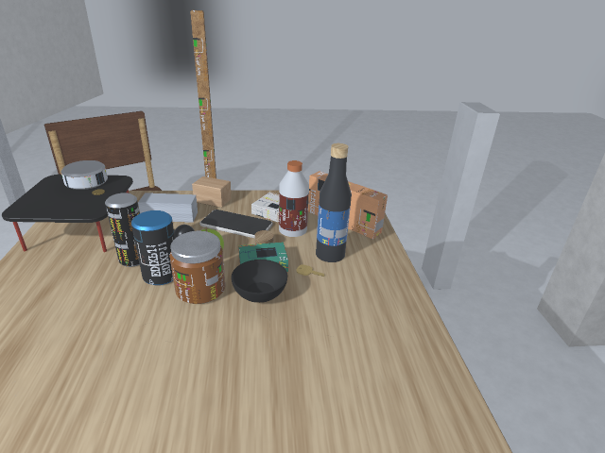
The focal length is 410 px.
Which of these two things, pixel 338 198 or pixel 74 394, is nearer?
pixel 74 394

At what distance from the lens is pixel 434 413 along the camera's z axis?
0.54m

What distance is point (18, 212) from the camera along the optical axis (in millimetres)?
775

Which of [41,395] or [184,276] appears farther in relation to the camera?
[184,276]

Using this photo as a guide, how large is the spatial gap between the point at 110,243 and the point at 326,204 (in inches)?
17.94

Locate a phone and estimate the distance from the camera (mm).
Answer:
[235,223], 921 mm

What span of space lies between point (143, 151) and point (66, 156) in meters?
0.34

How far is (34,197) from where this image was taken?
828 millimetres

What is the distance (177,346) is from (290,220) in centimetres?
36.0

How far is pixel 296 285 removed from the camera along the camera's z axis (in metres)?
0.75

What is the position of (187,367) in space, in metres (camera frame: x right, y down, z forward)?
(-0.163, 0.201, 0.587)

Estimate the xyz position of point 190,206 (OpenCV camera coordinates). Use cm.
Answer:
(-24.7, -4.5, 91.2)

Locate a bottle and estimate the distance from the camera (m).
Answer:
(334, 209), 0.758 m

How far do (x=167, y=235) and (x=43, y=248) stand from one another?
1.030ft

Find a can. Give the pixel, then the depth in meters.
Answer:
(84,175), 0.851 meters

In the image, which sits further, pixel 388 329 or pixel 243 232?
pixel 243 232

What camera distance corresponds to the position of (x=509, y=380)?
1.74 meters

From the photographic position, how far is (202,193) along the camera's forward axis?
3.263ft

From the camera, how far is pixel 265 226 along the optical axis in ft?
3.00

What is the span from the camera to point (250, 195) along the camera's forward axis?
105.7 centimetres
